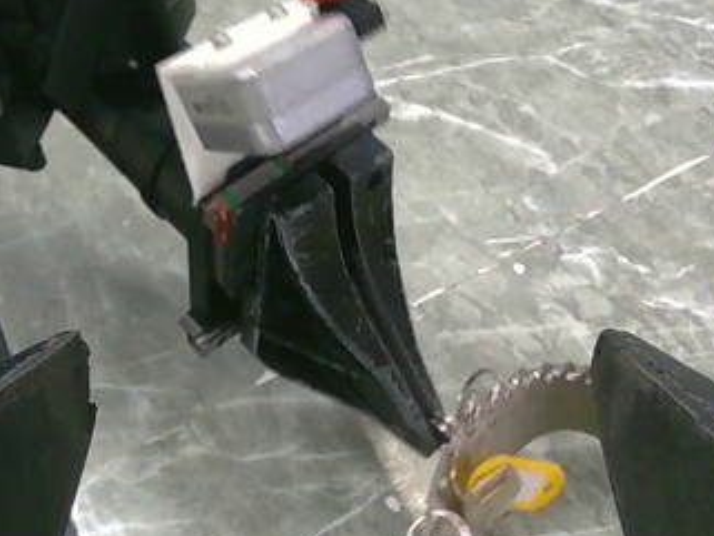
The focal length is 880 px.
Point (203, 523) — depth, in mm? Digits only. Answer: 405
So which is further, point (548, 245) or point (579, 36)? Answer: point (579, 36)
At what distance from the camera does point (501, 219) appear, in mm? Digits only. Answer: 483
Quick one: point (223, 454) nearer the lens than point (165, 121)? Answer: no
